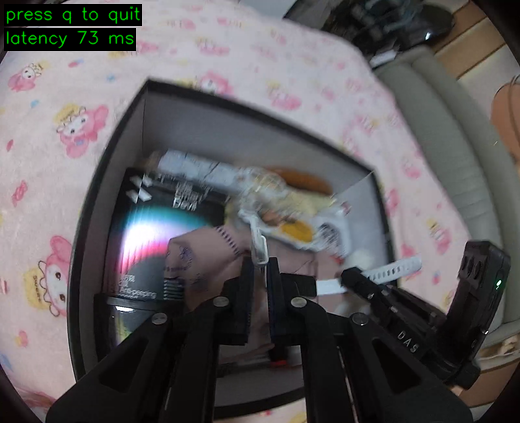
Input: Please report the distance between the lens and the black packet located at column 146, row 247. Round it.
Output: 0.14 meters.
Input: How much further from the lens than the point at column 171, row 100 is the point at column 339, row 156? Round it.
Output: 0.08 meters.
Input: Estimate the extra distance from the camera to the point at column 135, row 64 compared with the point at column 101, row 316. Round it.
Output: 0.12 meters.
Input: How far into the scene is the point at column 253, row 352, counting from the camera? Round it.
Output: 0.15 meters.
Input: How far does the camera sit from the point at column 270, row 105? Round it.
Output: 0.33 meters.
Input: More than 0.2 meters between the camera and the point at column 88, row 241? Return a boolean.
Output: False
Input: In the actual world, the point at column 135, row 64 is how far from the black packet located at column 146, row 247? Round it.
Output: 0.31 meters.
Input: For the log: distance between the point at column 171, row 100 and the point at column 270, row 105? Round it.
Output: 0.23 meters.
